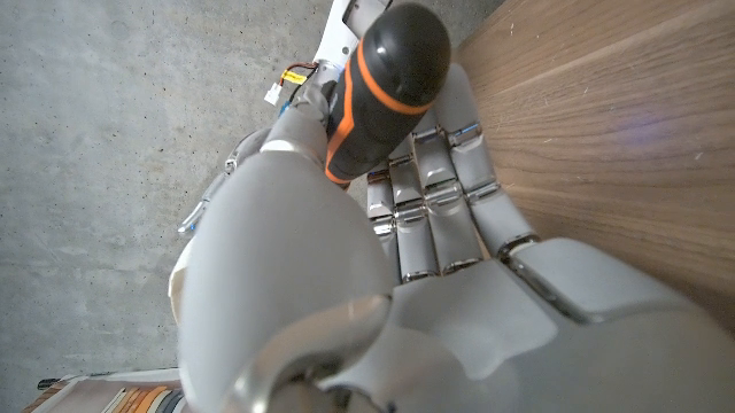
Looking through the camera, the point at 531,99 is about 27.0 cm away.
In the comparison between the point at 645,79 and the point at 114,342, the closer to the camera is the point at 645,79.
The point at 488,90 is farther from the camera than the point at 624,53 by 16.3 cm.
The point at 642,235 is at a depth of 16.6 cm.
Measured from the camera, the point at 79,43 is 70.8 cm away.
